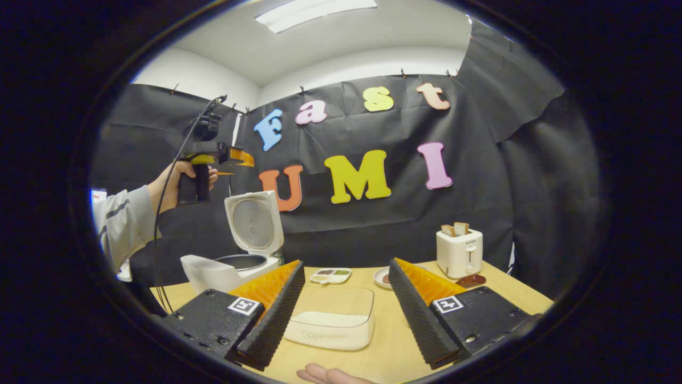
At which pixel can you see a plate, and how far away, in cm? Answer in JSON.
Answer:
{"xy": [379, 277], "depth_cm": 56.4}

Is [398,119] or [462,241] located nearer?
[462,241]

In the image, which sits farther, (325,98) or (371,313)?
(325,98)

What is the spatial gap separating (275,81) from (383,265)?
288.7 centimetres

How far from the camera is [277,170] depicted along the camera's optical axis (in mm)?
1070

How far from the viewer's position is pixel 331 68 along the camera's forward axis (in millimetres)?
1641

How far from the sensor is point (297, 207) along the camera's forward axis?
1.040 metres

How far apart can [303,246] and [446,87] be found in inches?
67.03

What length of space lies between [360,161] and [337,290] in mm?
780

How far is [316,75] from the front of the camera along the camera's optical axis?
5.488 ft

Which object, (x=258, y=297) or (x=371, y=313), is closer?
(x=258, y=297)

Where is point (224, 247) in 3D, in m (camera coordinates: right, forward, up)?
(-0.823, 0.914, -0.406)

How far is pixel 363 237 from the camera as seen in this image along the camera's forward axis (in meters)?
0.951

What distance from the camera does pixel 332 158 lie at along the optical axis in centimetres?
102.0

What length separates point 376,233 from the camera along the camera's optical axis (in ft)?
3.070

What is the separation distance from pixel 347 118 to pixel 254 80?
2209 millimetres

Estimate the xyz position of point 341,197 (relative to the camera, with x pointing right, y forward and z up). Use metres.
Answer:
(-0.013, 0.997, -0.016)

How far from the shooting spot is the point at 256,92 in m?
1.919
